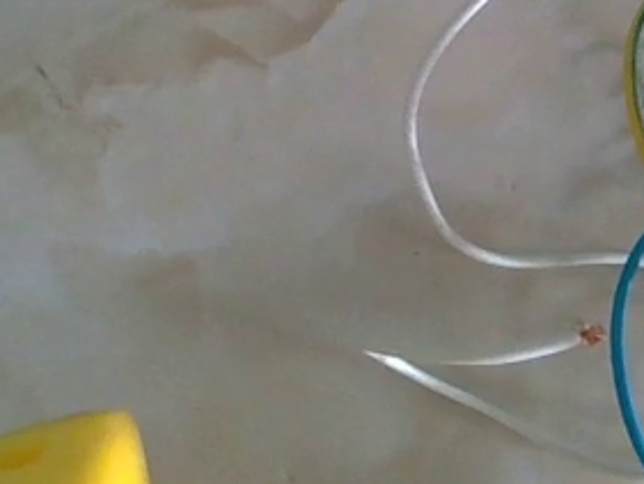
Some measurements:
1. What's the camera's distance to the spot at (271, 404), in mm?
About 148 millimeters.
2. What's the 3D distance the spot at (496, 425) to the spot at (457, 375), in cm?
About 1.0 centimeters.
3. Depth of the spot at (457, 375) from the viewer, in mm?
About 146 millimeters.
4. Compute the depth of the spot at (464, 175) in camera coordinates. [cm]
About 14.9 centimeters.
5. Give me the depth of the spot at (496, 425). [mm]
About 145 millimeters.
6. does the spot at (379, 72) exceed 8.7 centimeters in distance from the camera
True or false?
True.
